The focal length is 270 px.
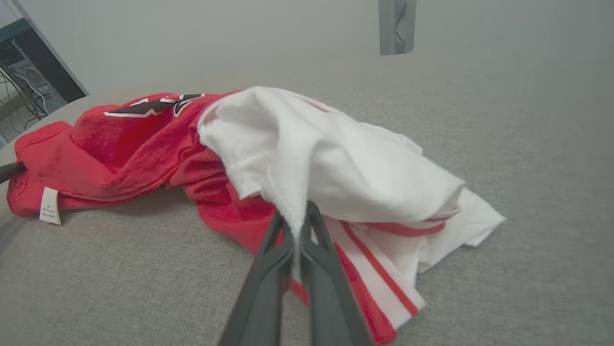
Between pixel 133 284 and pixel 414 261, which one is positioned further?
pixel 133 284

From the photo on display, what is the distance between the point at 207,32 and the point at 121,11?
0.799 ft

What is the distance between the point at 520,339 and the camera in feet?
0.369

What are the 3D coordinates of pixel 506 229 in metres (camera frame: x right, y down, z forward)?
(0.104, 0.030, 0.144)

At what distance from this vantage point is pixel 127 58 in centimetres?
78.6

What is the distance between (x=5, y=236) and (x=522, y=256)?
0.411m

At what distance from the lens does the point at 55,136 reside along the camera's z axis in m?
0.230

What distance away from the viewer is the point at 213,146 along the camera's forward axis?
135mm

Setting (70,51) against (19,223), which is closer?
(19,223)

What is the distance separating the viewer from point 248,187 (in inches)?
4.84

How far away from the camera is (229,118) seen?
0.414 ft

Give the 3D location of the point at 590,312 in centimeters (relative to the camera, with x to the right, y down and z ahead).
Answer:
(12.2, 5.9, 11.3)

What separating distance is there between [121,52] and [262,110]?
0.907 m

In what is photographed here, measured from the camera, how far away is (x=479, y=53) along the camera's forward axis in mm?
307

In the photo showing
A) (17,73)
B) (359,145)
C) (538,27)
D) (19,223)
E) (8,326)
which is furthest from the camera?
(17,73)

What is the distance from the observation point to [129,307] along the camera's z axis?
0.159 m

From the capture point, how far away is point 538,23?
52.2cm

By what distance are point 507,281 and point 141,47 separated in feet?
3.050

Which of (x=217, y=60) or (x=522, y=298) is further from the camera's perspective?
(x=217, y=60)

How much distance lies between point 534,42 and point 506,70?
0.407 m

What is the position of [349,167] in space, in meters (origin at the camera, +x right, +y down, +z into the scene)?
(0.015, -0.002, 0.096)

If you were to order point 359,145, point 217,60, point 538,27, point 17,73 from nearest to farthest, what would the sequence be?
point 359,145 < point 538,27 < point 217,60 < point 17,73

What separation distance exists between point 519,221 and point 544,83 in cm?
16.5
